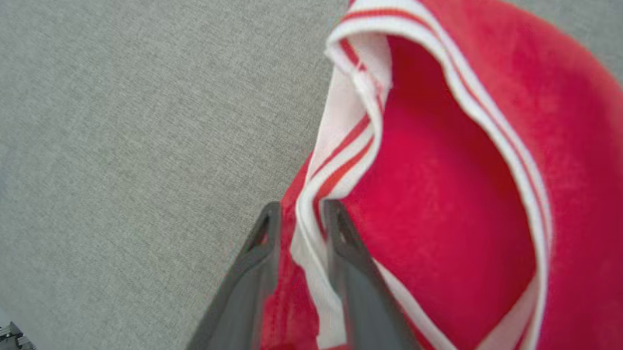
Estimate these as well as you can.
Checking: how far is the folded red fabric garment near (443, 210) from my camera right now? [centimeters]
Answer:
The camera sees the folded red fabric garment near (443, 210) at a depth of 13.6 centimeters.
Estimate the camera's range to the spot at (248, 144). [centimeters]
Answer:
The camera sees the spot at (248, 144) at a depth of 15.1 centimeters.
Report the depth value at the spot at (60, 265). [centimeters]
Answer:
The spot at (60, 265) is at a depth of 15.5 centimeters.
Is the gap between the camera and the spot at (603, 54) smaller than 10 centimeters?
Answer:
Nope
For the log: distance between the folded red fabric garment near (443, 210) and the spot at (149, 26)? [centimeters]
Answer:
Straight-line distance, the folded red fabric garment near (443, 210) to the spot at (149, 26): 20.0 centimeters.
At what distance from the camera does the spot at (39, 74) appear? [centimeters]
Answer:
Seen from the camera, the spot at (39, 74) lies at a depth of 17.7 centimeters.
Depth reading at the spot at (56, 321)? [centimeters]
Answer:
The photo places the spot at (56, 321) at a depth of 15.2 centimeters.
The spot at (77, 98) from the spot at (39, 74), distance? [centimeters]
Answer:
Taking depth into account, the spot at (77, 98) and the spot at (39, 74) are 4.1 centimeters apart.
